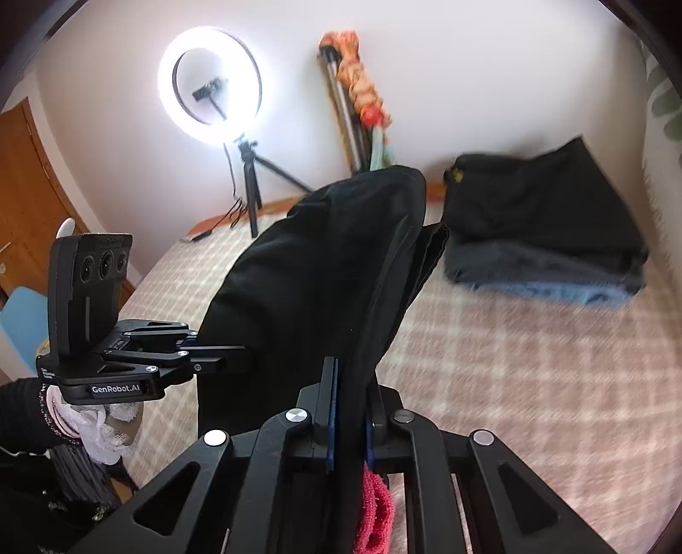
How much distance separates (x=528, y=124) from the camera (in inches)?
11.19

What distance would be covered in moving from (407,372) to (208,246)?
21.44 inches

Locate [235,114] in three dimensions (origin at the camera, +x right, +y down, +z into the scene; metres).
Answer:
(-0.206, -0.347, 0.382)

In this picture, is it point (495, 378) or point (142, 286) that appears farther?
point (142, 286)

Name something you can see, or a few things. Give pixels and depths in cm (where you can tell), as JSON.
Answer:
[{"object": "red scrap", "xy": [375, 512]}, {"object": "checked bedspread", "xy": [512, 367], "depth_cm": 19.3}]

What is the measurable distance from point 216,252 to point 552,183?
603 mm

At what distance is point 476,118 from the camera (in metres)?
0.32

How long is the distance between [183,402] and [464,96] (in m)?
0.61

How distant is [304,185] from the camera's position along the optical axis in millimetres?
550

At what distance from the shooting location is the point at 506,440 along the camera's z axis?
15.3 cm

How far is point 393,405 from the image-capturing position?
0.08 meters

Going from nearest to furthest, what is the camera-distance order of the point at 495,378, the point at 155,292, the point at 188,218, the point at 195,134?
1. the point at 495,378
2. the point at 195,134
3. the point at 155,292
4. the point at 188,218

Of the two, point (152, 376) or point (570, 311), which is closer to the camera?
point (152, 376)

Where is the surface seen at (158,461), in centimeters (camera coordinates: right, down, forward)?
(-23.0, 20.4, 21.7)

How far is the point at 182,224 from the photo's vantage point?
2.571ft

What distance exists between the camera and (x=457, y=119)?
1.106 ft

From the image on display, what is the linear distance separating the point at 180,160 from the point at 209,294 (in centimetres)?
42.2

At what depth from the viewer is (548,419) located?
0.488 ft
